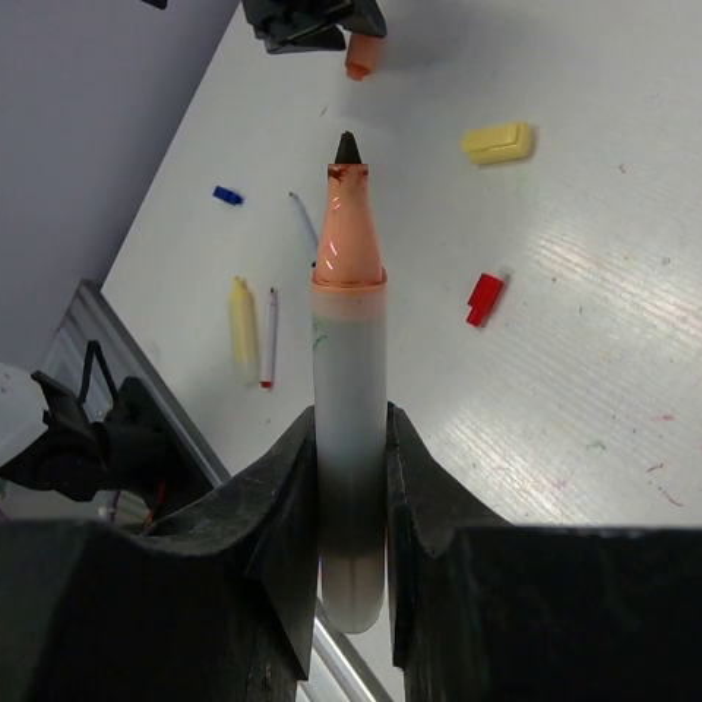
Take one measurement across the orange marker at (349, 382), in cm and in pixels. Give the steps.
Actual span: about 1.3 cm
Edges: (314, 382), (384, 382)
Span in pixels = 384 - 314 = 70 px
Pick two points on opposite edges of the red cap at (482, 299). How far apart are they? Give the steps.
Actual span: about 3.3 cm
Edges: (471, 324), (493, 278)
Span in pixels = sqrt((493 - 471)^2 + (324 - 278)^2) = 51 px
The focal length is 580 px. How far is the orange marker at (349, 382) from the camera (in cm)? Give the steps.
Distance from the camera = focal length * actual span / span in pixels = 580 * 1.3 / 70 = 10.8 cm
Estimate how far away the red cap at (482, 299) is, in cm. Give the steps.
Distance from the camera = focal length * actual span / span in pixels = 580 * 3.3 / 51 = 37.5 cm
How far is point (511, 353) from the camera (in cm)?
36.4
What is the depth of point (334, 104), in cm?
50.5
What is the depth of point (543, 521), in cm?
33.4
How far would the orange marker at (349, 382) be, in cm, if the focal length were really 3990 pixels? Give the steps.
Distance from the camera = focal length * actual span / span in pixels = 3990 * 1.3 / 70 = 74.1 cm
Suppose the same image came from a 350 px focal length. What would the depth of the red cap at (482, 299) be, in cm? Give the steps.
Distance from the camera = focal length * actual span / span in pixels = 350 * 3.3 / 51 = 22.6 cm
